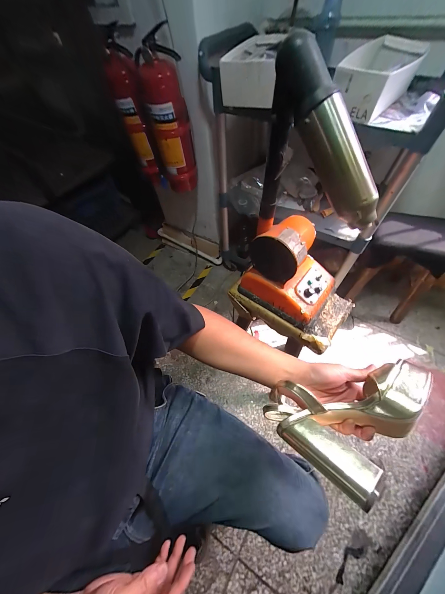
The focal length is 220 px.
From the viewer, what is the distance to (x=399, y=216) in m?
0.917

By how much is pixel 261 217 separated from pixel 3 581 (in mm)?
629

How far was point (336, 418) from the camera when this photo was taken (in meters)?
0.336

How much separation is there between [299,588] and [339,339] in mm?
896

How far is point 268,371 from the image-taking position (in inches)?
15.21

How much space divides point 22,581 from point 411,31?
1.475 meters

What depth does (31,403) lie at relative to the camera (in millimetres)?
187

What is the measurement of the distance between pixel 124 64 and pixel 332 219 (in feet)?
2.916

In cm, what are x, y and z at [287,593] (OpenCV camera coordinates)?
(20.1, 91.7, 68.7)

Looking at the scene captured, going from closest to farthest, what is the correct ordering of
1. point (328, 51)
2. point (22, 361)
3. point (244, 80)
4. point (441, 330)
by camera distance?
point (22, 361) < point (244, 80) < point (328, 51) < point (441, 330)

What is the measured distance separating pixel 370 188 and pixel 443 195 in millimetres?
1030

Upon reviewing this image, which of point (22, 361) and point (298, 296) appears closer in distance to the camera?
point (22, 361)

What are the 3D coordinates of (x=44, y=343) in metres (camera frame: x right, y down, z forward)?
(-0.147, 0.038, 0.184)

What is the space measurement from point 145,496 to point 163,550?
90mm

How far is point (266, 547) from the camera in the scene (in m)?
0.743

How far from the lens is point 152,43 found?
63.8cm

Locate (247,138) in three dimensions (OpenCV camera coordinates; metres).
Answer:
(0.130, -0.818, 1.143)

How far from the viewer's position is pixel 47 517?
241mm

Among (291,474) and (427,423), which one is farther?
(427,423)

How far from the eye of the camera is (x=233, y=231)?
1229mm

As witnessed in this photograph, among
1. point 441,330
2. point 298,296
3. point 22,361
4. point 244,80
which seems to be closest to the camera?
point 22,361

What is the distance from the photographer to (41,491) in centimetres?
22.8

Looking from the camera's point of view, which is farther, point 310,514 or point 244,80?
point 244,80
